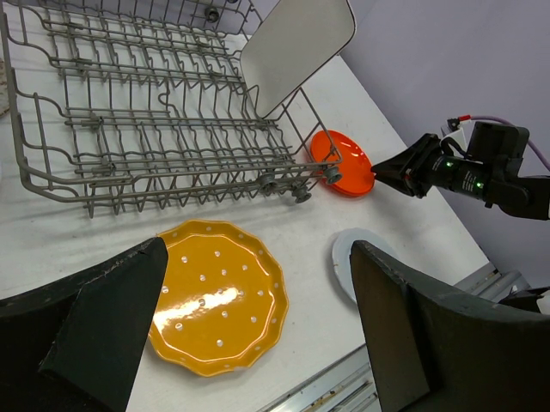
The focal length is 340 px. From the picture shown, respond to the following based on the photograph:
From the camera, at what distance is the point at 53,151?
43.4 centimetres

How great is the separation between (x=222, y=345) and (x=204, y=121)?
36.7 cm

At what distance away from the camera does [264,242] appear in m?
0.509

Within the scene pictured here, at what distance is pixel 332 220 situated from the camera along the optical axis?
1.956 ft

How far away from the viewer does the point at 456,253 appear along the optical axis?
2.310ft

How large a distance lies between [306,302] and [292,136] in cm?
33.1

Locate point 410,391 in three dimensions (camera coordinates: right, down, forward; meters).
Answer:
(0.036, 0.047, 0.086)

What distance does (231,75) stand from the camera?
0.681 metres

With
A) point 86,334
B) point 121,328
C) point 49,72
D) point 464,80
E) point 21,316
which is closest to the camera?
point 21,316

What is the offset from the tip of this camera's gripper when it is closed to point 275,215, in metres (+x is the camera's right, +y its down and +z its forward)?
(0.016, -0.007, 0.397)

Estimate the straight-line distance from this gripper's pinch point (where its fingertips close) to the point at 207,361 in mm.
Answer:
286

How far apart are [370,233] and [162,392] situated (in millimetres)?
408

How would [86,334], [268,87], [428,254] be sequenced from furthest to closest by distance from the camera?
[428,254], [268,87], [86,334]

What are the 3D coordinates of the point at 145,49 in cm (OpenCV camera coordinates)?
(-22.4, -29.1, 60.8)

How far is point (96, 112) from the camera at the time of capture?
1.620ft

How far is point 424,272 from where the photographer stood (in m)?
0.630

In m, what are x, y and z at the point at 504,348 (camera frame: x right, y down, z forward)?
(0.037, 0.022, 0.052)

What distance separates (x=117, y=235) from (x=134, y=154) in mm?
130

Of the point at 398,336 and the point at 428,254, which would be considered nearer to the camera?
the point at 398,336

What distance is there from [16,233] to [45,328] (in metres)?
0.377

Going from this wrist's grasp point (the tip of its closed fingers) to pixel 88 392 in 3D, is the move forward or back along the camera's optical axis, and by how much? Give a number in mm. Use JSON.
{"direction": "back", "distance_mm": 62}

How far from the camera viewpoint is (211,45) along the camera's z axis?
2.300 ft

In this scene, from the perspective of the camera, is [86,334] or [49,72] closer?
[86,334]

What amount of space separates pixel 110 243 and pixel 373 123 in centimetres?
67.3

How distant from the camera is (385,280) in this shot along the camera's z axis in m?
0.103

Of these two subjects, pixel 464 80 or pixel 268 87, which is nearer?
pixel 268 87

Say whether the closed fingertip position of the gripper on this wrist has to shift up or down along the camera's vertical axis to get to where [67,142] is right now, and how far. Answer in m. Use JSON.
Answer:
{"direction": "up", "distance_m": 0.106}
